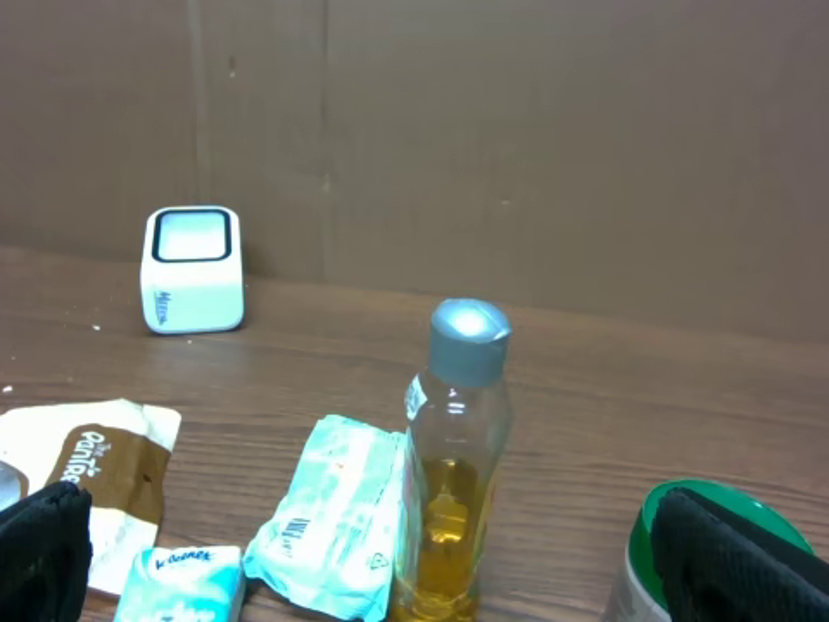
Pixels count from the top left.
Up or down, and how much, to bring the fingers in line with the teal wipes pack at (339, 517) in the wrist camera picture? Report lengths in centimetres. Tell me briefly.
I'd say 15.2 cm down.

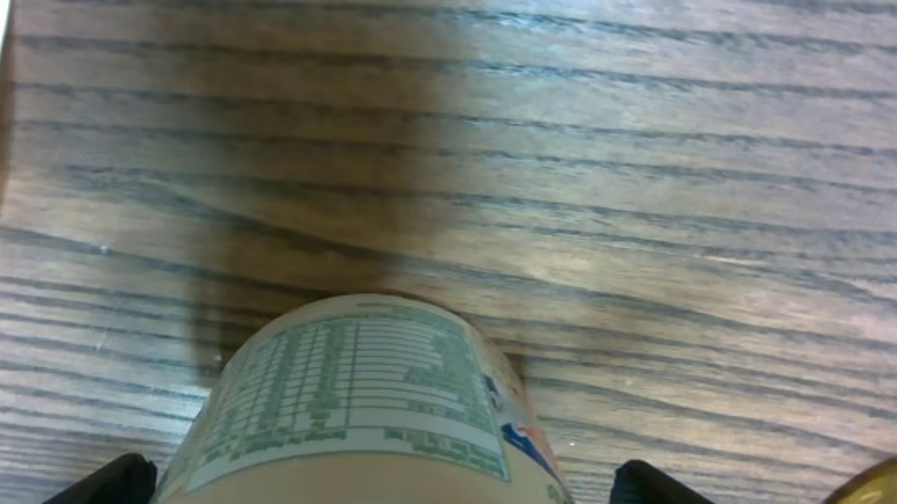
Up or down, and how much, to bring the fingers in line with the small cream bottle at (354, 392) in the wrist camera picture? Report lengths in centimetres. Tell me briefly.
I'd say 2.8 cm up.

